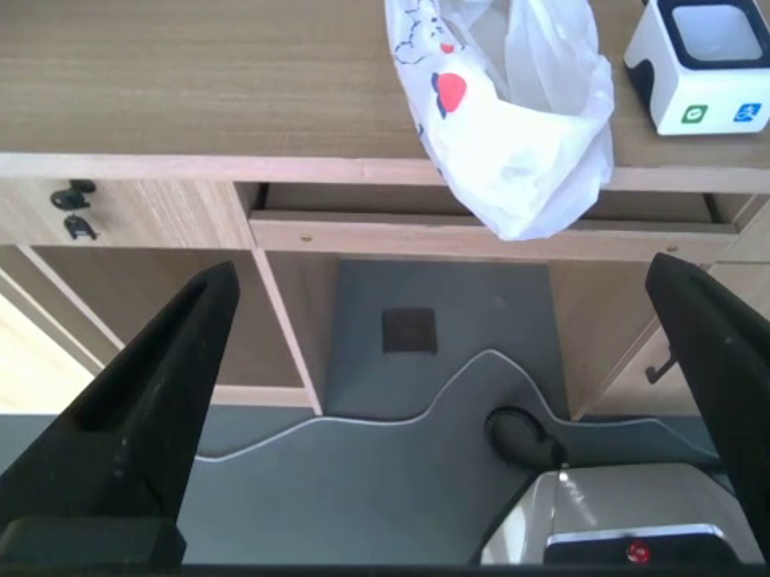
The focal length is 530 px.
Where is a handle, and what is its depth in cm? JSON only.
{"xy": [653, 374], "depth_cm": 77.6}
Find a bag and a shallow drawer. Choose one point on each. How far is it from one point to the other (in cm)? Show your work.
Bag: pixel (510, 133), depth ≈ 33.2 cm
Shallow drawer: pixel (143, 213), depth ≈ 52.3 cm
Gap in the image plane ≈ 31.9 cm
Depth gap = 52.3 - 33.2 = 19.1 cm
Distance = √(gap in the image plane² + depth gap²) = √(31.9² + 19.1²) = 37.2 cm
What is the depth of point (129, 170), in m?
0.456
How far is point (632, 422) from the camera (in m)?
1.025
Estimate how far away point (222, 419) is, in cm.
104.8
